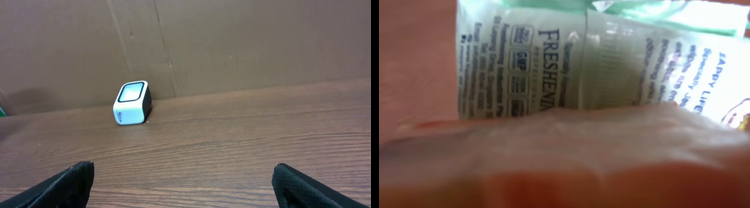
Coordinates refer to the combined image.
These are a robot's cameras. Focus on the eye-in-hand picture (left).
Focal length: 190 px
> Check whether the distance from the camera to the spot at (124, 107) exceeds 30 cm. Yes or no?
Yes.
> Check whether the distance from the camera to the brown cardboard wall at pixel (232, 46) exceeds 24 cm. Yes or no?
Yes.
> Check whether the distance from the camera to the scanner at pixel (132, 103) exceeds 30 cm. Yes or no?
Yes.
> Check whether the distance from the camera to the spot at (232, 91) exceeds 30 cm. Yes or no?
Yes.
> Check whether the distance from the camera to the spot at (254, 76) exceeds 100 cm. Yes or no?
No.
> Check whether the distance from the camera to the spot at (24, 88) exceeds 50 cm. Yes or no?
Yes.
